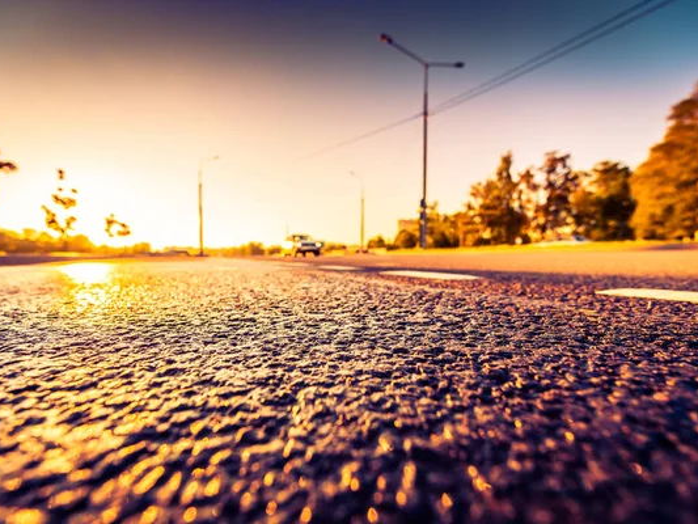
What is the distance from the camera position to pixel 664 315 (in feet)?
4.35

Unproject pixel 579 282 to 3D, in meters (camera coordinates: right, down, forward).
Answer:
(1.53, 0.14, 2.55)

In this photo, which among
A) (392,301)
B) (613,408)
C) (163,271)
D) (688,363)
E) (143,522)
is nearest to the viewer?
(143,522)

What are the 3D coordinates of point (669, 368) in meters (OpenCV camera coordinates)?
(0.59, 0.20, 0.71)

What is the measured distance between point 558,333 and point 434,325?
338mm

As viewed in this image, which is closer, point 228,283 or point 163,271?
point 228,283

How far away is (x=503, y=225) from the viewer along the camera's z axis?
146ft

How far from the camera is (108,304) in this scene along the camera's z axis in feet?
5.77

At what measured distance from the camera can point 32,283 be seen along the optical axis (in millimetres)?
2947

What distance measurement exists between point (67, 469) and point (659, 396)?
78cm

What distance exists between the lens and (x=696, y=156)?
26.5m

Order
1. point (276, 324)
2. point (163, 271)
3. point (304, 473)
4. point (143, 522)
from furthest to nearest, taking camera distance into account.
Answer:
point (163, 271), point (276, 324), point (304, 473), point (143, 522)

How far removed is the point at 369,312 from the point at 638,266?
4.28 m

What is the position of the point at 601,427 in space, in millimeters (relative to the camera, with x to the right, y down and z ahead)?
(313, 206, 477)

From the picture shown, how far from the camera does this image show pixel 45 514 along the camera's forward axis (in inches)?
13.2

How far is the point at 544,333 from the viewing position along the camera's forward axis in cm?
106

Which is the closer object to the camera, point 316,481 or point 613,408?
point 316,481

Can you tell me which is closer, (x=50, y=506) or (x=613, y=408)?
(x=50, y=506)

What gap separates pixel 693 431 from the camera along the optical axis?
459mm

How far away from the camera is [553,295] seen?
75.8 inches

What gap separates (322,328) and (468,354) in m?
0.48

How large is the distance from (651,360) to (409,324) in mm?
607

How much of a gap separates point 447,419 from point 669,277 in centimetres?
329
